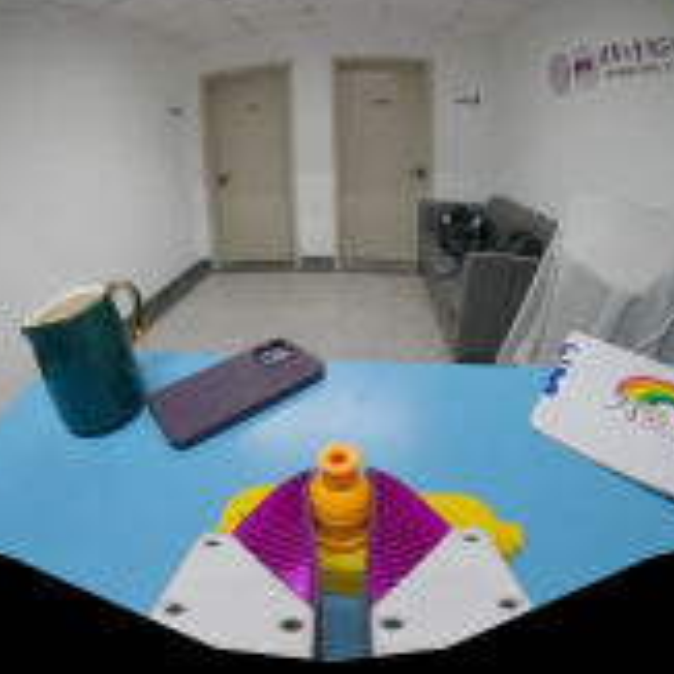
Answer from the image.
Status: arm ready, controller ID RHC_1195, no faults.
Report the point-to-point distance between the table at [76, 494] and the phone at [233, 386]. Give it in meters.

0.18 metres

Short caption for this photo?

Robot gripper above a blue tabletop

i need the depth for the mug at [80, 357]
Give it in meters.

0.24 metres

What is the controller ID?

RHC_1195

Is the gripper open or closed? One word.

Closed

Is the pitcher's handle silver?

No, it's gold.

